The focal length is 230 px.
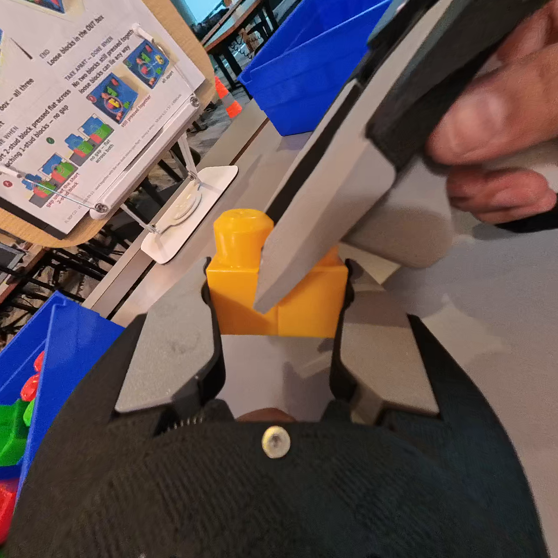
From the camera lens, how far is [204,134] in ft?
12.27

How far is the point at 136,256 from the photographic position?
484 millimetres

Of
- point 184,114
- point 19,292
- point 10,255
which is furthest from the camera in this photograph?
point 19,292

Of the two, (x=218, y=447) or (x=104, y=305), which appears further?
(x=104, y=305)

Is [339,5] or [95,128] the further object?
[339,5]

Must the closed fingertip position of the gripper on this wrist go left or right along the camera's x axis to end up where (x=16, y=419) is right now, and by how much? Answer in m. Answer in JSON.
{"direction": "left", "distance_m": 0.290}

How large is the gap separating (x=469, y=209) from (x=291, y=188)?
0.09 m

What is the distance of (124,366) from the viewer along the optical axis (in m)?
0.07

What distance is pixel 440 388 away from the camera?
6.4 centimetres

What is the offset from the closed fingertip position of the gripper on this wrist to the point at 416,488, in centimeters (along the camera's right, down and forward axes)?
(2.6, 5.4, -10.9)

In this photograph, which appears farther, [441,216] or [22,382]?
[22,382]

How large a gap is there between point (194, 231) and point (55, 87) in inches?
8.57

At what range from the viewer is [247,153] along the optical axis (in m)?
0.45

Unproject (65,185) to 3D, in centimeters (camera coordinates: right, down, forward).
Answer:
(-25.0, -10.9, 27.3)

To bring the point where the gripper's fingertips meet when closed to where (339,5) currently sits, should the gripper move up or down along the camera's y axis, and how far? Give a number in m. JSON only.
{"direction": "up", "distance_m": 0.419}

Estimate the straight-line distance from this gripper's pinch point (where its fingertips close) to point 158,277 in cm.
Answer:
30.5

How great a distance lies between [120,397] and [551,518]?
170 millimetres

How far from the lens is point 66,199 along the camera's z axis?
0.28 m

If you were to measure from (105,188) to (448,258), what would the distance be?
0.37 m

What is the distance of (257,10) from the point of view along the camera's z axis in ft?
6.76

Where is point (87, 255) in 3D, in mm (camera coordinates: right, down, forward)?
(-2379, -287, 2905)

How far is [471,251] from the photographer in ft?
0.52

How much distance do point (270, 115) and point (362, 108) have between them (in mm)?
368

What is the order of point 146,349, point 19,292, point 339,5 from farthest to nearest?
point 19,292 → point 339,5 → point 146,349

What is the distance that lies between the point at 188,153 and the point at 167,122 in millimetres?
95

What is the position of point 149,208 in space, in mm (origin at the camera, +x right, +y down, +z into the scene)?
(-789, -427, 1424)

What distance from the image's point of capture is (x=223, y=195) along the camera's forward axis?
413 mm
